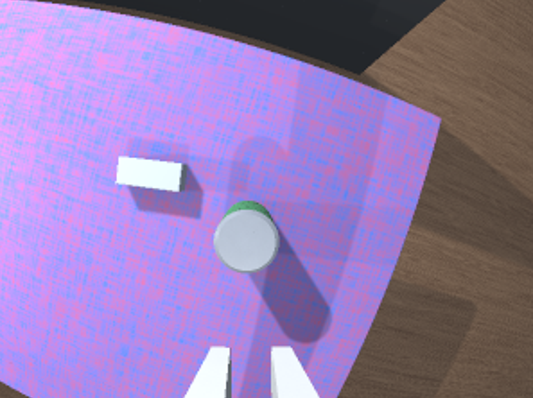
Operator: Point (x=200, y=303): left or right of the hand? Tell me briefly.
Robot: Hmm, left.
Operator: How far forward of the tool tip is point (x=243, y=348), along the tool axis? Tell me briefly.
Robot: Roughly 37.7 centimetres ahead of the tips.
Operator: Is the gripper going to be short of the can even after moving 57 centimetres in the direction it points? Return a boolean.
Robot: False
Operator: What is the projected distance from the fingertips to the block along the approach direction? Tell me briefly.
Robot: 35.1 centimetres in the pointing direction.
Operator: What three-part shift, in the hand's frame, reaches point (x=284, y=81)? Tell me briefly.
Robot: Looks like 4.6 centimetres right, 15.5 centimetres up and 39.5 centimetres forward.
Operator: What translation, sideways and vertical only, points the jaws at the block? Tell me briefly.
Robot: Just 12.2 centimetres left and 3.2 centimetres up.
Operator: Which way, and how far, should the hand shift sideways to be centered on the can? Tell me briefly.
Robot: 0.3 centimetres left to line up with the can.
Operator: Operator question: is point (x=243, y=348) to the gripper's left in this view? Return a boolean.
Robot: True
